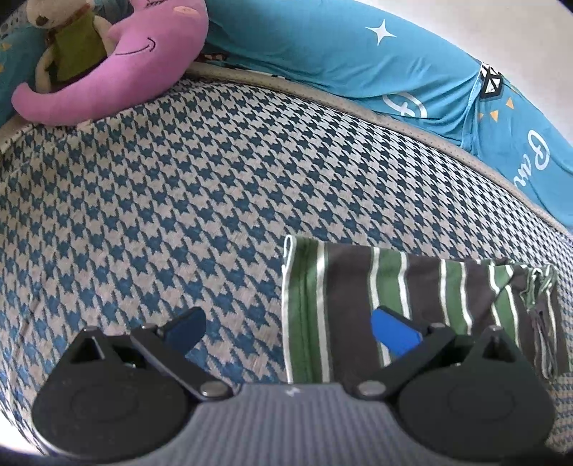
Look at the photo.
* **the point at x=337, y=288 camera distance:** 20 cm
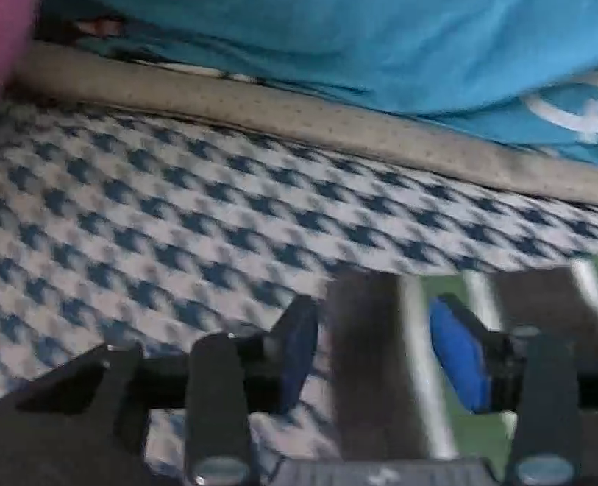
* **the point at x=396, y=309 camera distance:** 21 cm
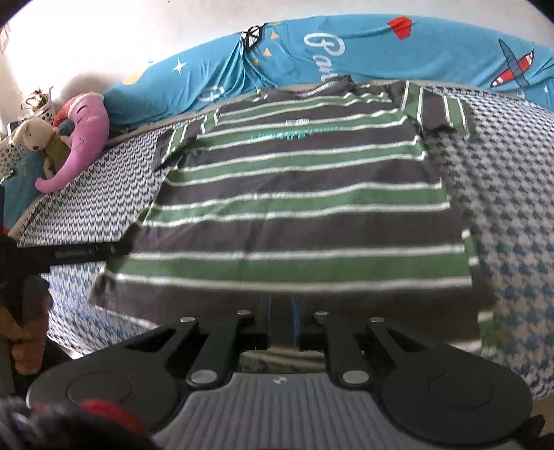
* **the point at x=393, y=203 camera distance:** 23 cm
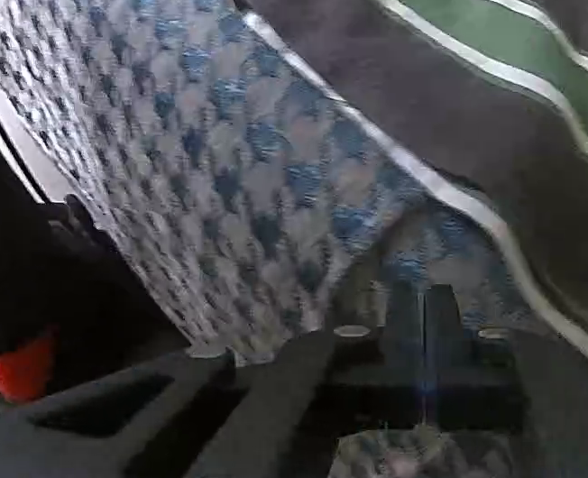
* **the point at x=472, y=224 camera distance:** 19 cm
